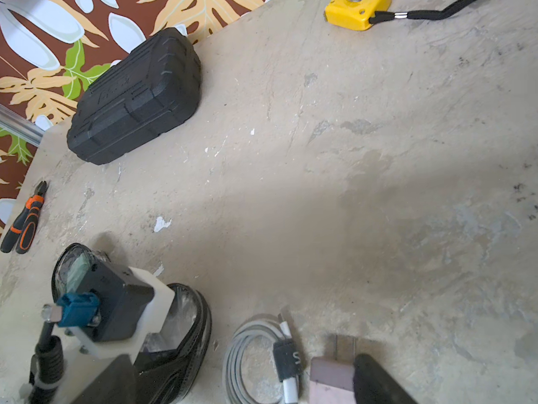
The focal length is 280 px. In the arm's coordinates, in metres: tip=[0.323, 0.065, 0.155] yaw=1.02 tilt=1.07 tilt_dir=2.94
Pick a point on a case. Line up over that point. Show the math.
Case: at (143, 96)
Where the gripper would land: (339, 375)
Error right in the image ≈ -0.204 m
Error up in the image ≈ 0.311 m
Image right, in the arm's axes = (cos(yaw), sin(yaw)) = (cos(1.02), sin(1.02)) = (0.523, 0.852)
Image up, in the arm's axes = (-sin(yaw), cos(yaw)) = (-0.852, 0.523)
Move = error right × image right + error up × image up = -0.204 × (0.523, 0.852) + 0.311 × (-0.852, 0.523) = (-0.372, -0.011) m
New position = tip + move = (0.323, 0.065) + (-0.372, -0.011) = (-0.049, 0.054) m
Length of the move = √((-0.372)² + (-0.011)²) = 0.372 m
Lined up before moving (within 0.02 m)? 0.372 ≥ 0.02, so no
